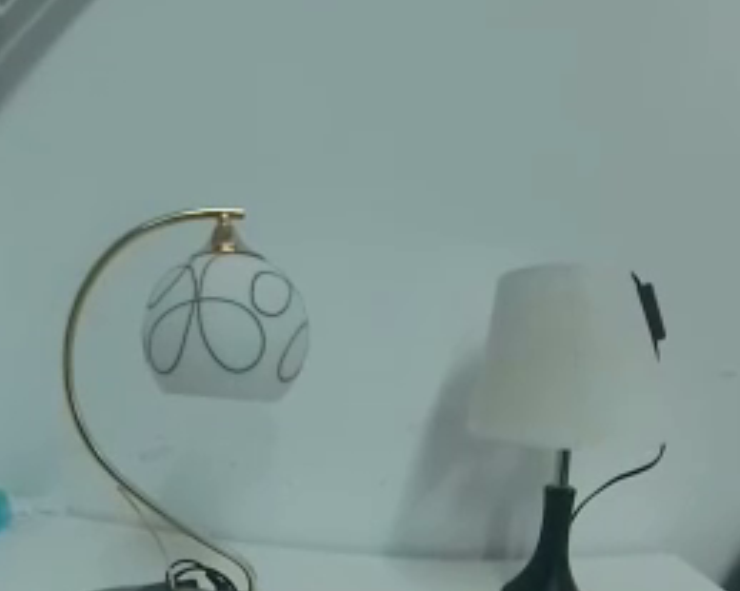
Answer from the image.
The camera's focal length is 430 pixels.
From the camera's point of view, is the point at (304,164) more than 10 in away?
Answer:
Yep.
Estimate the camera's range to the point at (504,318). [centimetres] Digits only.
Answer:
47.8
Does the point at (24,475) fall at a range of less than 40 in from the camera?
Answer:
Yep.
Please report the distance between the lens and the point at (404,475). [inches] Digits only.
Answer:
23.1
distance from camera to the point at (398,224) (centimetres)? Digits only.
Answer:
63.9
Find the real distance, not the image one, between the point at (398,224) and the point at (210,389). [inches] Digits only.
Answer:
16.7
